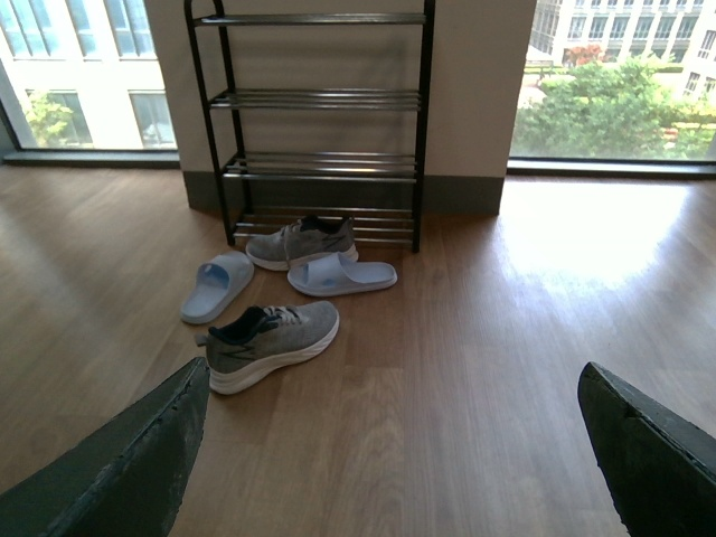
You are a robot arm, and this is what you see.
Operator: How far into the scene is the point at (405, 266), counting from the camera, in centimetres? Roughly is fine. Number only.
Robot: 110
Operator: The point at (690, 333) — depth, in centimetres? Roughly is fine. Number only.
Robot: 88
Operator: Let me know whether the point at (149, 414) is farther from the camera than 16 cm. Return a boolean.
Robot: False
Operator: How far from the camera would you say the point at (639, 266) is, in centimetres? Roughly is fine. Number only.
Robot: 109
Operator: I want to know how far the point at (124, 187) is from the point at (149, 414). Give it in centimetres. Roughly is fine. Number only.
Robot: 172
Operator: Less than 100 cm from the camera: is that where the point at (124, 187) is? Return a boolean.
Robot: False
